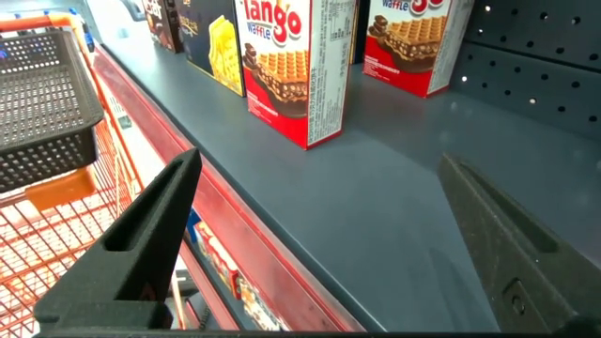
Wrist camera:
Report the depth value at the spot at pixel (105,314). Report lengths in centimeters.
Estimated at 6.0 cm.

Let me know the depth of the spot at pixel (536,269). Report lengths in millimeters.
Looks like 73 mm.

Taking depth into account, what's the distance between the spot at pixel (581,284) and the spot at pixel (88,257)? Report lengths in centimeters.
About 11.3 cm apart.

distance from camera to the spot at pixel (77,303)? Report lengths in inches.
That's 2.5 in.

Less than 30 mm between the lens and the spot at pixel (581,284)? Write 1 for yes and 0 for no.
0

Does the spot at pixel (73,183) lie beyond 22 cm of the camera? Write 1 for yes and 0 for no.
1

